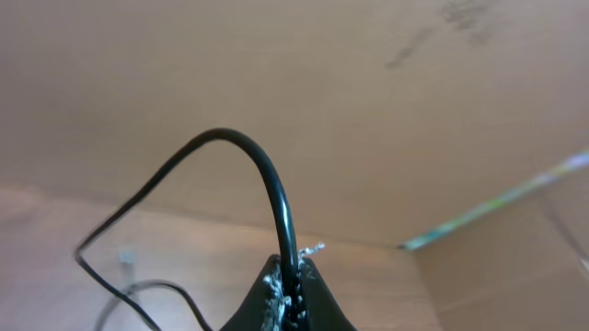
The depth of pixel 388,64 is 46.4 centimeters.
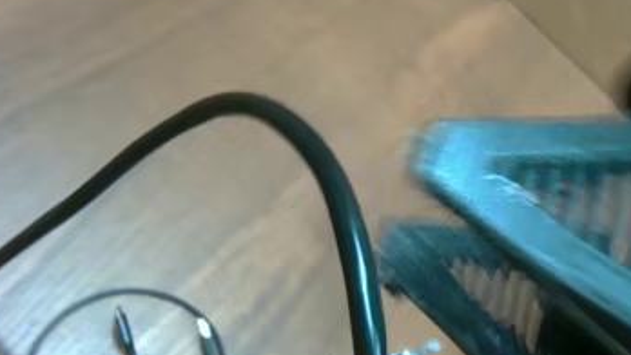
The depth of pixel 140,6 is 65.4 centimeters.
